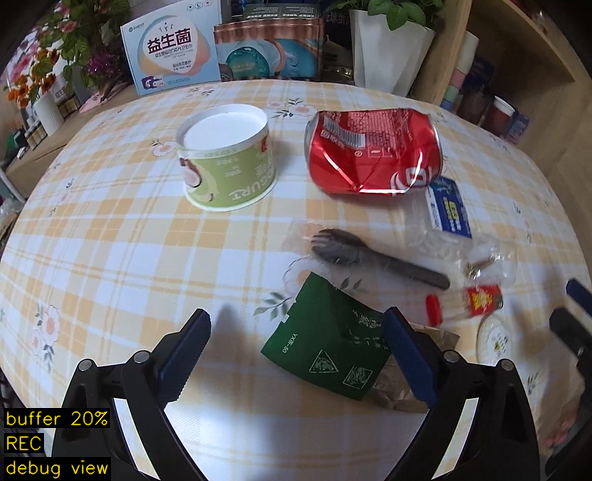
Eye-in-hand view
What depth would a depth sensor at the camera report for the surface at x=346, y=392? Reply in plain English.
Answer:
The distance from the camera to the surface at x=346, y=392 comes out to 10.1 cm.
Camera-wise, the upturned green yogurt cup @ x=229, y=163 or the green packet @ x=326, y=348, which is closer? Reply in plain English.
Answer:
In the depth comparison of the upturned green yogurt cup @ x=229, y=163 and the green packet @ x=326, y=348, the closer one is the green packet.
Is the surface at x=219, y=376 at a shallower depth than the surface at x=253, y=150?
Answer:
Yes
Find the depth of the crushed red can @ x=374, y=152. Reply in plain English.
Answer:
In camera coordinates, the crushed red can @ x=374, y=152 has a depth of 14.7 cm.
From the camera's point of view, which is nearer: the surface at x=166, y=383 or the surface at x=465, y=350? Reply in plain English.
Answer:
In the depth comparison of the surface at x=166, y=383 and the surface at x=465, y=350, the closer one is the surface at x=166, y=383.
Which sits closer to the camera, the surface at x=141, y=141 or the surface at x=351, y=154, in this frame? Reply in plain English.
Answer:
Weighing the surface at x=141, y=141 against the surface at x=351, y=154 for camera distance, the nearer is the surface at x=351, y=154.
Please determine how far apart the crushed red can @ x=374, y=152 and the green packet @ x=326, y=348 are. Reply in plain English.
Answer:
The distance of the crushed red can @ x=374, y=152 from the green packet @ x=326, y=348 is about 13.3 cm.
